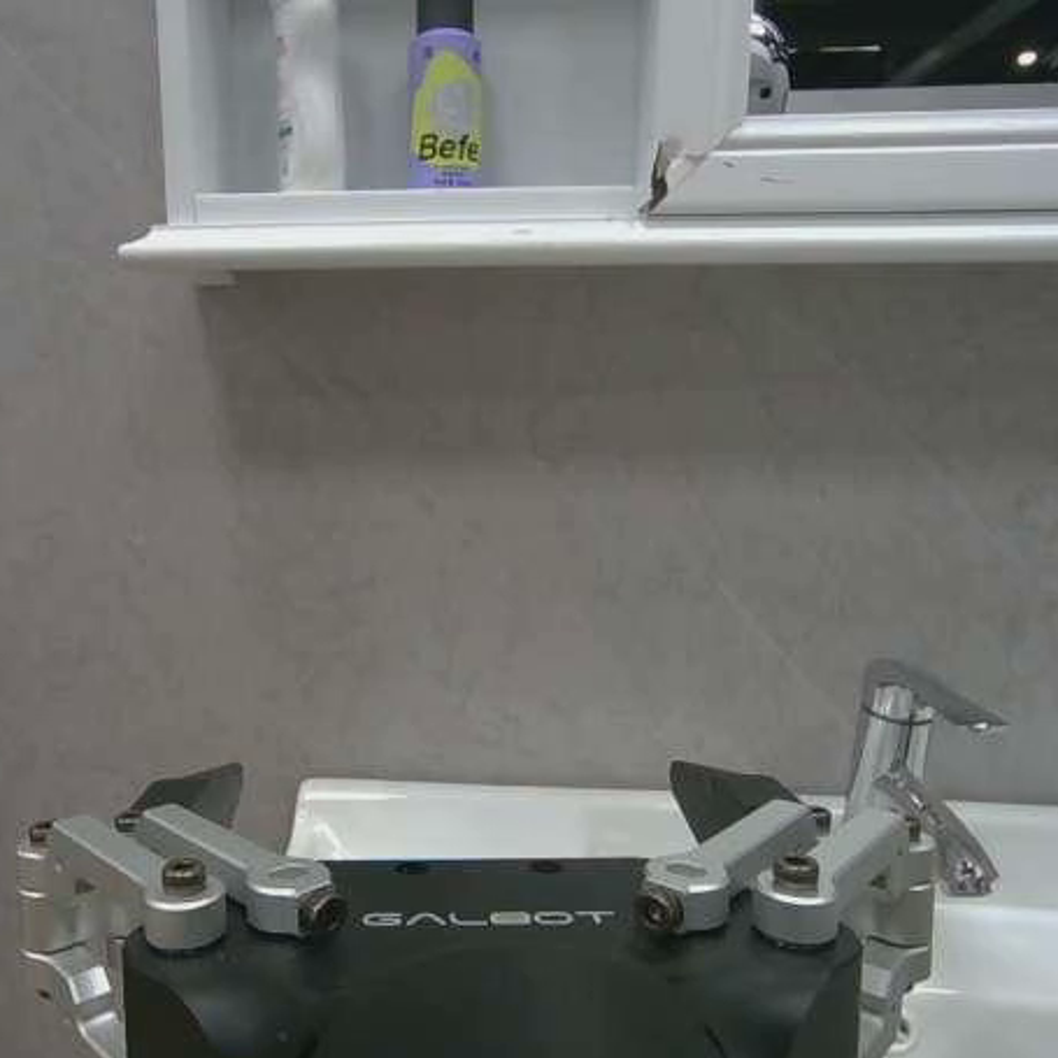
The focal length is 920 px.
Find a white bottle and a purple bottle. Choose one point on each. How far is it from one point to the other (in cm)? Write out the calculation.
White bottle: pixel (310, 115), depth ~ 52.9 cm
Purple bottle: pixel (445, 47), depth ~ 51.8 cm
Offset in the image plane ~ 8.5 cm
Depth offset = 52.9 - 51.8 = 1.1 cm
Straight-line distance = sqrt(offset in the image plane**2 + depth offset**2) = sqrt(8.5**2 + 1.1**2) = 8.6 cm
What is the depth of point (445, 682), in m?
0.676
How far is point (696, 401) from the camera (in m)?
0.617
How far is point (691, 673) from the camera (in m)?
0.656
